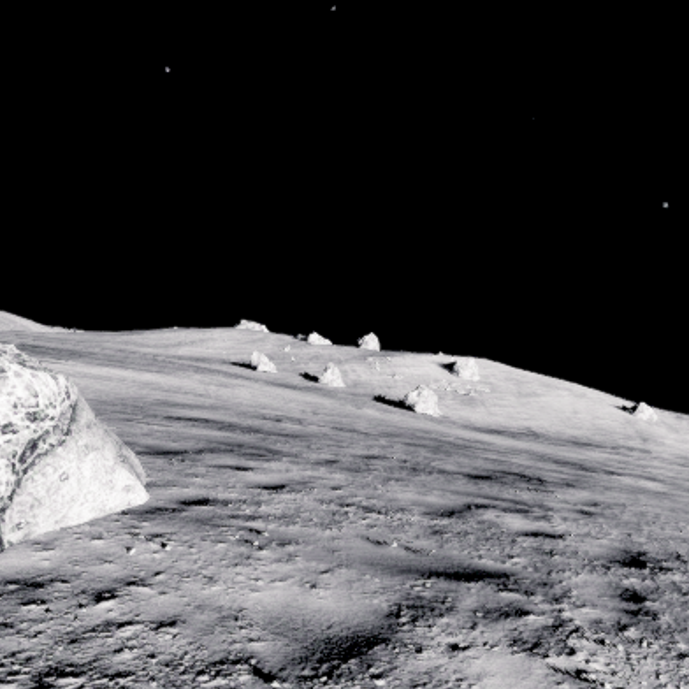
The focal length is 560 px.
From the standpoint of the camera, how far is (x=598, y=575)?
197 inches

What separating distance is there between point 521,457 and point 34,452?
1640cm

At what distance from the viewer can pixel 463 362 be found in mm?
72370

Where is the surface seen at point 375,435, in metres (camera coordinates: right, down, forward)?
(0.92, 2.56, 15.60)

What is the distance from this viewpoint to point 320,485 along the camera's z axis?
295 inches

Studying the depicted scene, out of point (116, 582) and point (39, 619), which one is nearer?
point (39, 619)

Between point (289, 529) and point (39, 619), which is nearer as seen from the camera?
point (39, 619)

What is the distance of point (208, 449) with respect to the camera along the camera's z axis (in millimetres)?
9085

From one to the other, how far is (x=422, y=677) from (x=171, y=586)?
5.72 feet

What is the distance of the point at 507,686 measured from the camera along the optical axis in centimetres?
295

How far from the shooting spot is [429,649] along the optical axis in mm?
3255

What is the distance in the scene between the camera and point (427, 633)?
3.44 m

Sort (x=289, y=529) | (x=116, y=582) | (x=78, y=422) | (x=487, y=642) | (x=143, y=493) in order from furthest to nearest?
(x=289, y=529) > (x=143, y=493) > (x=78, y=422) > (x=116, y=582) > (x=487, y=642)

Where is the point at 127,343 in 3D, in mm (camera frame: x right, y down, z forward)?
(-28870, 136, 78045)

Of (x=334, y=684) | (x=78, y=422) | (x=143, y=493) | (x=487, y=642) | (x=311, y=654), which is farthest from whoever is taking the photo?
(x=143, y=493)

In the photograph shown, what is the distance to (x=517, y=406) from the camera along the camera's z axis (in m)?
61.4

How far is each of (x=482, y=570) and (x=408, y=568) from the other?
0.69 m

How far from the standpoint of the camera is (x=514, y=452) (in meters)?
19.8

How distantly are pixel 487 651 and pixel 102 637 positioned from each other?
2.13m

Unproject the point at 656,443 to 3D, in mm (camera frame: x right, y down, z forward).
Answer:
(32120, 10410, 55800)

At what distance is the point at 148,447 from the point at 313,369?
2278 inches

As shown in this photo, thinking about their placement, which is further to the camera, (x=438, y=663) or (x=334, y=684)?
(x=438, y=663)

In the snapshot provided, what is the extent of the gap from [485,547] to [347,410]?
67.1 ft
